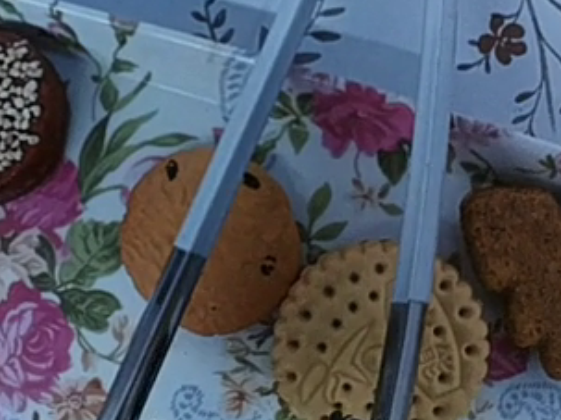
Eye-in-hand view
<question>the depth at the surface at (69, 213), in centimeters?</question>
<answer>Close to 15.1 centimeters.</answer>
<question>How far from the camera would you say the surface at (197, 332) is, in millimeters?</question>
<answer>Around 142 millimeters.</answer>
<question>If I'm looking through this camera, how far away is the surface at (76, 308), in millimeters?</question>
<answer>Around 149 millimeters.</answer>
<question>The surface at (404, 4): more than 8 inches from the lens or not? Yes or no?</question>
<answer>no</answer>
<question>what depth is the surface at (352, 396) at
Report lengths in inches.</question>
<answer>I'd say 5.2 inches.</answer>
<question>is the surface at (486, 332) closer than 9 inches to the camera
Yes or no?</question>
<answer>yes</answer>
